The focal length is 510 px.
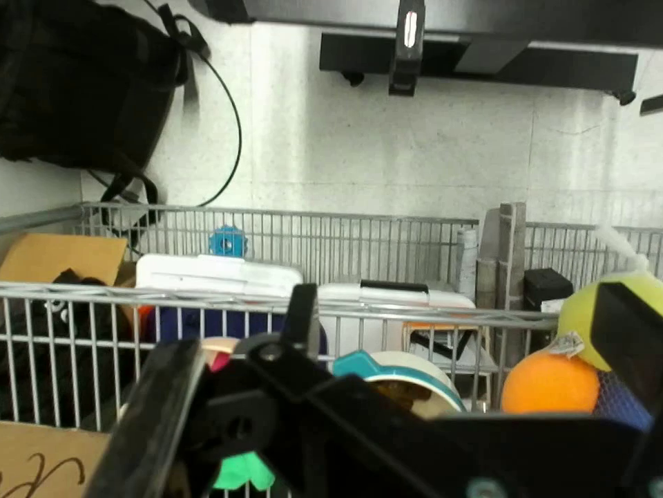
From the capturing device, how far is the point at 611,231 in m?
0.370

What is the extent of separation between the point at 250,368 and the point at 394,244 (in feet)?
3.308

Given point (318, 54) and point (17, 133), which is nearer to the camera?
point (17, 133)

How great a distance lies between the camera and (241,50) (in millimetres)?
1140

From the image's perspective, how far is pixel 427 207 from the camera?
1143 mm

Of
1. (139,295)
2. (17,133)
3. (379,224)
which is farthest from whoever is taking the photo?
(379,224)

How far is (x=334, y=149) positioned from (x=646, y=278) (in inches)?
33.82

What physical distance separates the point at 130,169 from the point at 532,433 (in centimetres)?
108.9

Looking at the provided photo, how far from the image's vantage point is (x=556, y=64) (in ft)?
3.214

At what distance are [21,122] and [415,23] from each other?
74.5 cm

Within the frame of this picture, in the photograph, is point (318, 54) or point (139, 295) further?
point (318, 54)

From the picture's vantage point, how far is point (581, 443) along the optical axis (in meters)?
0.086

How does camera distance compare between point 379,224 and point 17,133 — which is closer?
point 17,133

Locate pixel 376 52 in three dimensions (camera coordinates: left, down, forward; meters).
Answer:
(-0.092, -0.395, 1.017)

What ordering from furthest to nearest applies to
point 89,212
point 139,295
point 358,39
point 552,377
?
point 89,212, point 358,39, point 139,295, point 552,377

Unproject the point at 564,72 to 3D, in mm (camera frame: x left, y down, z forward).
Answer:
(-465, -353, 980)

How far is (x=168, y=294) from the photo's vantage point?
493mm

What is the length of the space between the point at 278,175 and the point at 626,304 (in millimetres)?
1079

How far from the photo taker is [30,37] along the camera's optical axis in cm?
78.2

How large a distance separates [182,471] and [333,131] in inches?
43.07

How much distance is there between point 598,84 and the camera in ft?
3.211

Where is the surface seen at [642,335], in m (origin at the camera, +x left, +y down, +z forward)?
(-0.082, 0.023, 0.128)

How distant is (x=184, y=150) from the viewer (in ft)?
3.963
